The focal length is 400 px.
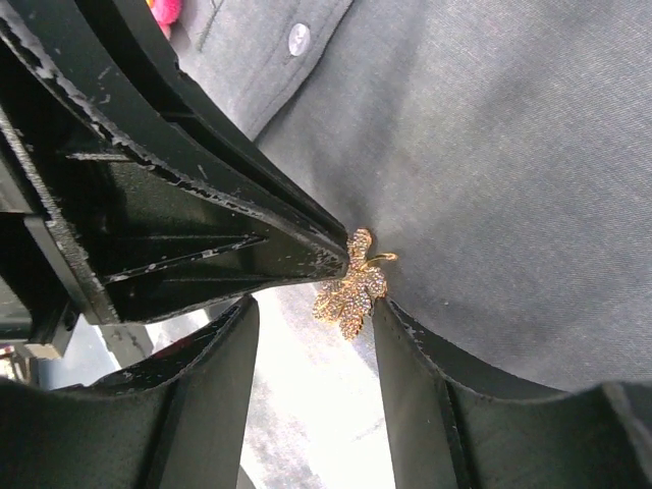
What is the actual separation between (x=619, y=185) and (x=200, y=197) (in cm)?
10.5

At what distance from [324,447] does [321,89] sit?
159mm

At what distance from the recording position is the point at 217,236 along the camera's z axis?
12.4cm

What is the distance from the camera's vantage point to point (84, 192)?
101 mm

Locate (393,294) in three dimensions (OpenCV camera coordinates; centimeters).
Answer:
(2.5, 1.7, 14.7)

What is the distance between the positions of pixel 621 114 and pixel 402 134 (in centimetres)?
6.0

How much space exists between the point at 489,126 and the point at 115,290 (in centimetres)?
12.2

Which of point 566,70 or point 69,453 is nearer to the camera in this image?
point 69,453

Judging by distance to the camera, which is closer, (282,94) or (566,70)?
(566,70)

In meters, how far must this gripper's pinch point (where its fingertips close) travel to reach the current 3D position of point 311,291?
0.028

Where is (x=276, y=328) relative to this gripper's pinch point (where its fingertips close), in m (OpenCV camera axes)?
(-0.021, 0.020, 0.048)

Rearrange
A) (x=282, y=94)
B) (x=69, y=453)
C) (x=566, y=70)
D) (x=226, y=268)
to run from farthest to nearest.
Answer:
(x=282, y=94) > (x=226, y=268) > (x=566, y=70) > (x=69, y=453)

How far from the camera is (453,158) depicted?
0.123 m

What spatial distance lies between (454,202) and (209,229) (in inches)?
3.02

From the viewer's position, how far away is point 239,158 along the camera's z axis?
0.408 feet

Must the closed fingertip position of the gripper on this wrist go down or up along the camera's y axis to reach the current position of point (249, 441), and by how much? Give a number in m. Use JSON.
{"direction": "down", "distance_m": 0.090}

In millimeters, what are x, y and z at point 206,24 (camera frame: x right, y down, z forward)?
(-57, -107, 190)

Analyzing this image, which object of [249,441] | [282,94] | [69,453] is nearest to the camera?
[69,453]

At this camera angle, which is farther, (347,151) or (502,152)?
(347,151)

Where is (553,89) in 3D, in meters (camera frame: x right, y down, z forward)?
(0.058, -0.041, 0.101)

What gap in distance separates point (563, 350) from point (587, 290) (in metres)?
0.019

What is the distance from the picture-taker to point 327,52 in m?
0.148

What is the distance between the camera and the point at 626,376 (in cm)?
10.1

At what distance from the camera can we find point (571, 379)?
0.363 feet

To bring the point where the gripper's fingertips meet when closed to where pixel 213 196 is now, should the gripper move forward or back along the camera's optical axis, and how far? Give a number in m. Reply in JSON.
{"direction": "back", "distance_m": 0.045}

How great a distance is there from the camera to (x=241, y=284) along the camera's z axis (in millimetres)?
140

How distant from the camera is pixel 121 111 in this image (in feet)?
0.277
